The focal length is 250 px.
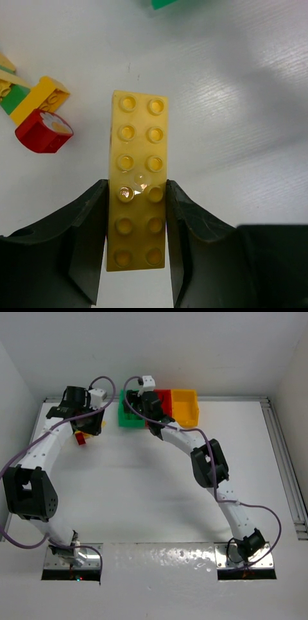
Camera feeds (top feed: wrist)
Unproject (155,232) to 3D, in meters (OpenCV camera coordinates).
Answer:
(0.001, 0.041, 0.132)

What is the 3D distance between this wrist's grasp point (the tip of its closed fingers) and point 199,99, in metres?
0.195

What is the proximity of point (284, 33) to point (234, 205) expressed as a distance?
0.217 metres

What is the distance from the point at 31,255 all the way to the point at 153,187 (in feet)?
0.291

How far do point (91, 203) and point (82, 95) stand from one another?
238mm

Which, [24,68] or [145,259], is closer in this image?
[145,259]

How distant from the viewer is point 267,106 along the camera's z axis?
12.23 inches

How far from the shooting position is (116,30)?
11.81 inches

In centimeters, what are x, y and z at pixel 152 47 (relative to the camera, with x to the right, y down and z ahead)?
(-0.2, -12.8, 30.2)

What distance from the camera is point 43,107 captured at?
0.282 metres

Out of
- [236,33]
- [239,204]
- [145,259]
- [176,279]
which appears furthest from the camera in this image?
[239,204]

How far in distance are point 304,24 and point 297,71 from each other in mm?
53

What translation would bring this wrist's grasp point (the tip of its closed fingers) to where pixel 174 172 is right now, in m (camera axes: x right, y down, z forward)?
(0.037, 0.006, 0.178)

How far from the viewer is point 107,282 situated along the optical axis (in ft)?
1.169

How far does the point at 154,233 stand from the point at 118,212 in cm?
2.2

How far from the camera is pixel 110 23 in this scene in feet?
0.980

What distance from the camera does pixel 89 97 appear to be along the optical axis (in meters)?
0.313

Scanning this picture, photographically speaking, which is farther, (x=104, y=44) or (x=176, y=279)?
(x=104, y=44)

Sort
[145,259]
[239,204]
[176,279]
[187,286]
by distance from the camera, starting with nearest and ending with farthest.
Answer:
[187,286] → [176,279] → [145,259] → [239,204]

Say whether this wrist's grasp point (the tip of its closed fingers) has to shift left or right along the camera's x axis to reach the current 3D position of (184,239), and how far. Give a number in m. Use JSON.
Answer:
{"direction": "right", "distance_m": 0.019}

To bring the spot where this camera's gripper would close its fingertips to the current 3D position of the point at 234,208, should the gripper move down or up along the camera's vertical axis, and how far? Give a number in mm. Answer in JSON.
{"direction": "down", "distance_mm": 54}

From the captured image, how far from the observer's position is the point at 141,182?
0.439 feet

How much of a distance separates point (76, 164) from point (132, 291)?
0.200 metres

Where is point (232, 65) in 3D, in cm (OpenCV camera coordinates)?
(9.3, -10.7, 30.4)

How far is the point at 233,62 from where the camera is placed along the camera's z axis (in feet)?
0.995

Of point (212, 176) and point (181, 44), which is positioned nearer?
point (181, 44)

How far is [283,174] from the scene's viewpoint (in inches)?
12.76
